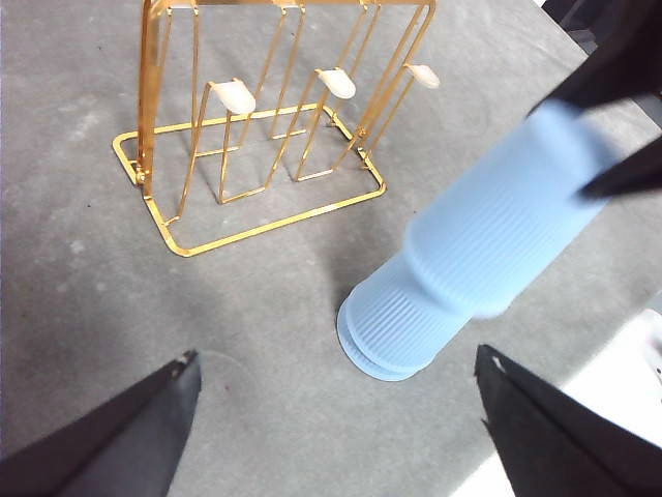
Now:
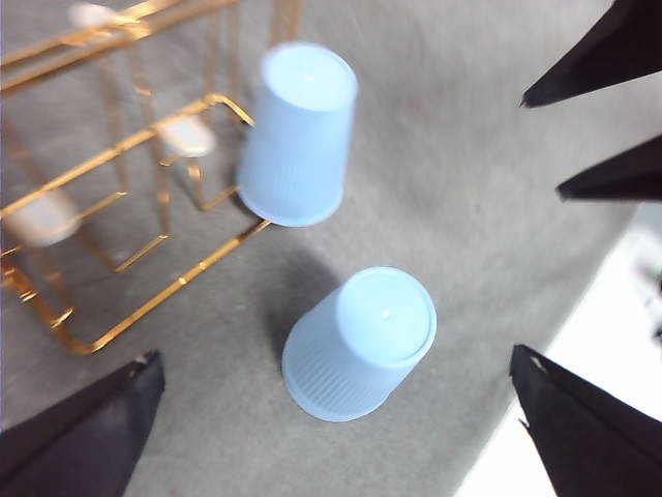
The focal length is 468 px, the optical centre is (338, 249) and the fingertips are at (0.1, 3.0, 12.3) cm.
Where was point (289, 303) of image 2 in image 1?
[350, 272]
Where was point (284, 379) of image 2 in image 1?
[338, 328]
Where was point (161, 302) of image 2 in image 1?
[249, 237]
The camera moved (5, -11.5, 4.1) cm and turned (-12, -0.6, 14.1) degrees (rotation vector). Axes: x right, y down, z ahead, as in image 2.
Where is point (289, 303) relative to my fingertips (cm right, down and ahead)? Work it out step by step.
Same point in image 1: (350, 272)
Lens distortion: small
Without the rotation = (350, 272) rotated by (12, 0.6, -14.1) degrees = (348, 170)
Shift in y = 170 - 303 = -133 px
Pixels from centre = 170 - 249 = -79 px
Depth = (focal length * move down - pixels from centre * move ahead) / shift = (468 * (-11.5) - (-79) * 4.1) / (-133) = (-5382 - (-323.9)) / (-133) = -5058.1 / (-133) = 38.0 cm
Right of the camera = (x - centre x) * depth / focal length = (289 - 338) * 38.0 / 468 = -4.0 cm
Down from the camera = (y - centre y) * depth / focal length = (303 - 249) * 38.0 / 468 = 4.4 cm
Offset = (right, down, depth) - fingertips = (-4.0, 4.4, 38.0) - (0.1, 3.0, 12.3) = (-4.1, 1.4, 25.7) cm
If I closed now, would that point be between the fingertips? no
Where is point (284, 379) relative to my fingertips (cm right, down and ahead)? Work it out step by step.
Same point in image 1: (338, 328)
Lens distortion: small
Without the rotation = (338, 328) rotated by (12, 0.6, -14.1) degrees = (350, 227)
Shift in y = 227 - 379 = -152 px
Pixels from centre = 227 - 249 = -22 px
Depth = (focal length * move down - pixels from centre * move ahead) / shift = (468 * (-11.5) - (-22) * 4.1) / (-152) = (-5382 - (-90.2)) / (-152) = -5291.8 / (-152) = 34.8 cm
Right of the camera = (x - centre x) * depth / focal length = (284 - 338) * 34.8 / 468 = -4.0 cm
Down from the camera = (y - centre y) * depth / focal length = (379 - 249) * 34.8 / 468 = 9.7 cm
Offset = (right, down, depth) - fingertips = (-4.0, 9.7, 34.8) - (0.1, 3.0, 12.3) = (-4.1, 6.7, 22.5) cm
If I closed now, would that point be between the fingertips? no
